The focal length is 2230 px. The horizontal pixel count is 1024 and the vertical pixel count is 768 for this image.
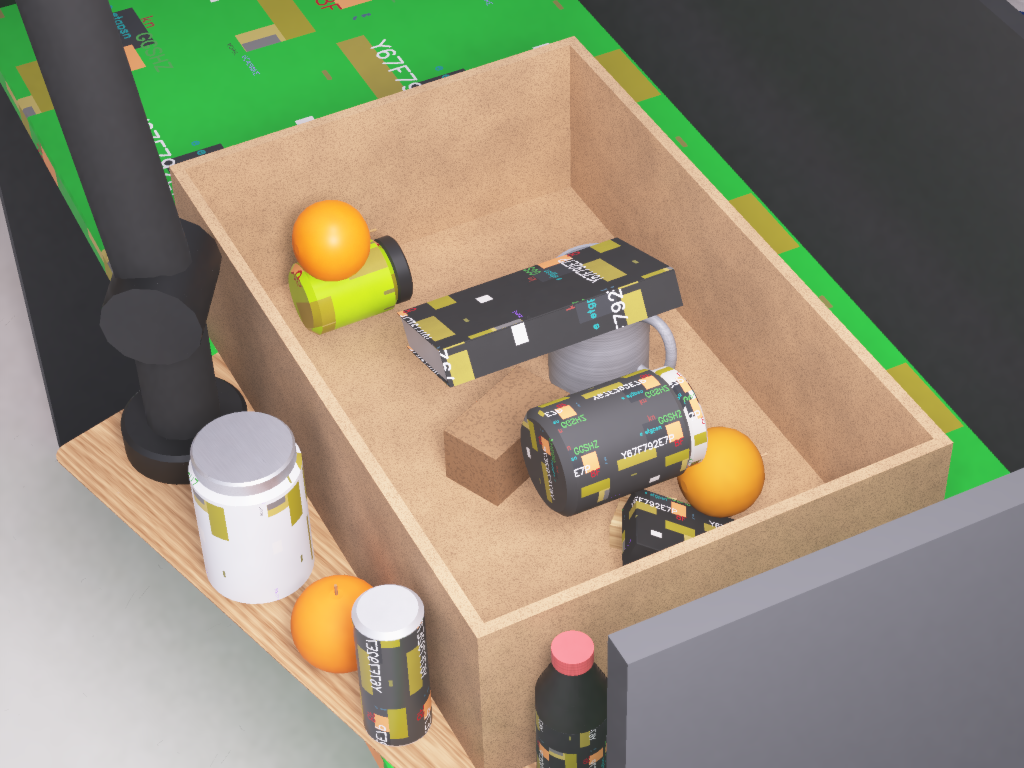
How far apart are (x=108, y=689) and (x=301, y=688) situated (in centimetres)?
22.5

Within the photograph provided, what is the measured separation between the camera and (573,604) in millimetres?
1580

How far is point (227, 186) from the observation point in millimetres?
1972

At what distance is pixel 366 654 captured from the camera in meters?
1.62

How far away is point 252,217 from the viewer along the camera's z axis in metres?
2.01

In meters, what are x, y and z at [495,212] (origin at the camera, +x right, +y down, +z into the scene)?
(-0.016, -0.165, 2.146)

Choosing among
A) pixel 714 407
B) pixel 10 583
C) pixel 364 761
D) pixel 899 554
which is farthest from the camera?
pixel 10 583

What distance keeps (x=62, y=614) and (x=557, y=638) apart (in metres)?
1.26

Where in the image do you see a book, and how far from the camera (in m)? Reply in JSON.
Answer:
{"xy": [539, 310], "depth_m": 1.756}

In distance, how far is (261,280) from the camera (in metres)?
2.06

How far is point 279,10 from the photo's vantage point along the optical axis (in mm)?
2407

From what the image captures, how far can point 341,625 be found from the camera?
1.70m

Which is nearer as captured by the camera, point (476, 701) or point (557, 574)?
point (476, 701)

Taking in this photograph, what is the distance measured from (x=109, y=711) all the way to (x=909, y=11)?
1239 mm

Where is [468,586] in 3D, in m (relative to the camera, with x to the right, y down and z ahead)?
(-0.035, 0.164, 1.806)

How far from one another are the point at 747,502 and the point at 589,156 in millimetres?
470

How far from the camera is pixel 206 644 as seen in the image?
2.65 metres

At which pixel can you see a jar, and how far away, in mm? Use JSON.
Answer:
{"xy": [251, 507], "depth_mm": 1717}

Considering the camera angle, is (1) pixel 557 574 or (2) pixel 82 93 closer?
(2) pixel 82 93
